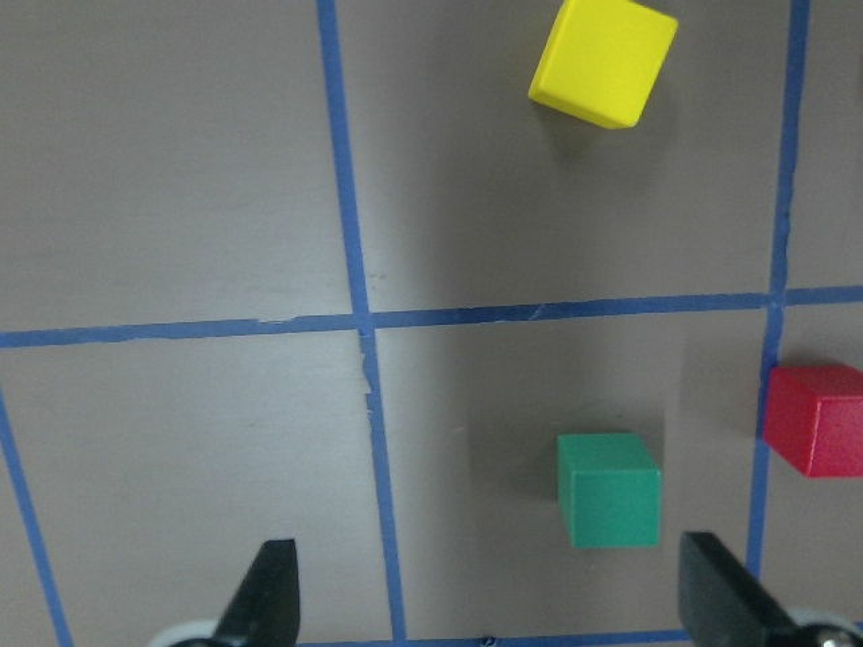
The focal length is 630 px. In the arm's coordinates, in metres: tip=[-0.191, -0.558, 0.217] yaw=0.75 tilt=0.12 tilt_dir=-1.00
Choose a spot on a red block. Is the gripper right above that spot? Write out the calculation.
Red block: pixel (813, 425)
Spot straight below the gripper: (465, 337)
Offset right in the picture ~ 0.184 m
Offset up in the picture ~ -0.040 m
Picture right, in the arm's axes = (cos(yaw), sin(yaw)) = (cos(0.75), sin(0.75)) = (0.732, 0.682)
Picture up, in the arm's axes = (-sin(yaw), cos(yaw)) = (-0.682, 0.732)
Move = offset right * picture right + offset up * picture up = 0.184 * (0.732, 0.682) + (-0.040) * (-0.682, 0.732) = (0.162, 0.096) m
Target = tip + move = (-0.191, -0.558) + (0.162, 0.096) = (-0.029, -0.462) m
Length of the move = sqrt(0.162**2 + 0.096**2) = 0.188 m
Lined up (within 0.02 m)? 0.188 >= 0.02, so no
